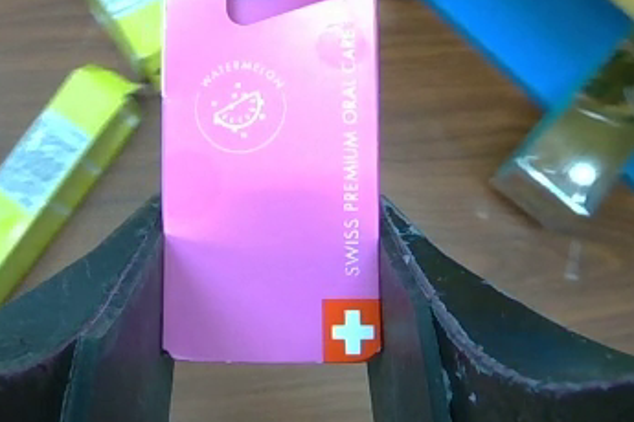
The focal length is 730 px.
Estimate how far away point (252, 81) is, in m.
0.124
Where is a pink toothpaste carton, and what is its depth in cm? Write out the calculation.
Pixel: (272, 21)
Edges: (164, 17), (375, 17)
Span in the image = 375 − 164 = 211 px
Physical span ≈ 3.7 cm
Depth = focal length × physical span / span in the image = 730 × 3.7 / 211 = 12.8 cm
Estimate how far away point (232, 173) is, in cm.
12.2
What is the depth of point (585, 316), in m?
0.433
